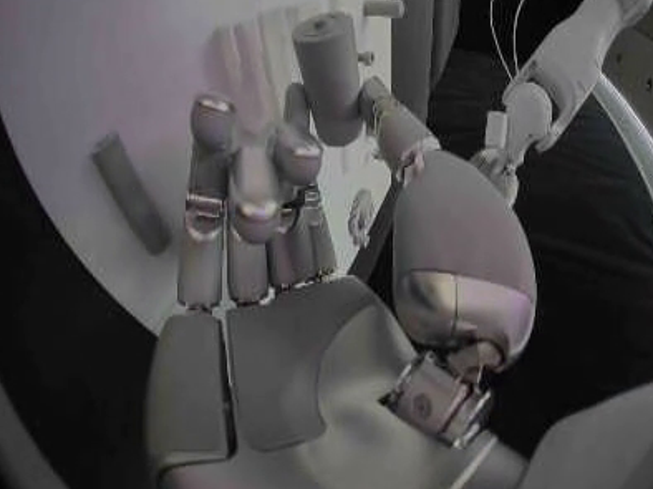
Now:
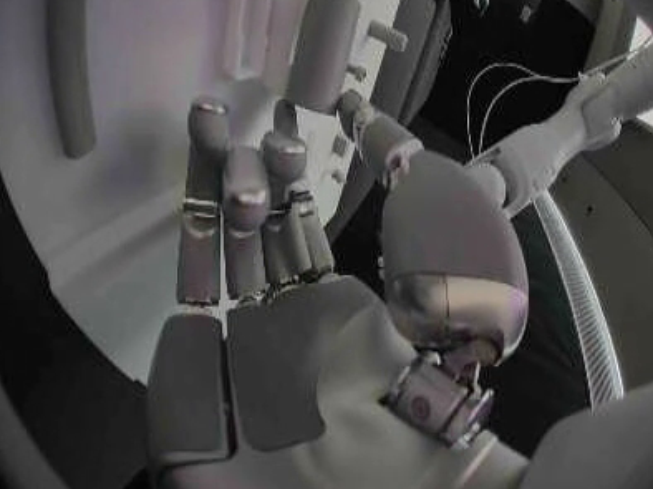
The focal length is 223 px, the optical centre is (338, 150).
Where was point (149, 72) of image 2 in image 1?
[189, 165]
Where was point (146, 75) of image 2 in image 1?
[187, 169]
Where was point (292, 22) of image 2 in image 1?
[285, 60]
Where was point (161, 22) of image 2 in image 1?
[183, 128]
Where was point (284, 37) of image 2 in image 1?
[283, 76]
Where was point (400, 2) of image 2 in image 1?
out of view
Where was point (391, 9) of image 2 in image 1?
out of view
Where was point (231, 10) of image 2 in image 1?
[232, 84]
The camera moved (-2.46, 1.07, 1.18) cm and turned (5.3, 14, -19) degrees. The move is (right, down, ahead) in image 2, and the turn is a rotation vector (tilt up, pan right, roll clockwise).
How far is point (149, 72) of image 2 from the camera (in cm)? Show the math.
Same point in image 1: (189, 165)
Lens distortion: too large to triangulate
Estimated depth ≈ 7.1 cm
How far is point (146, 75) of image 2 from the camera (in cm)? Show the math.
Same point in image 1: (187, 169)
Lens distortion: too large to triangulate
Estimated depth ≈ 7.0 cm
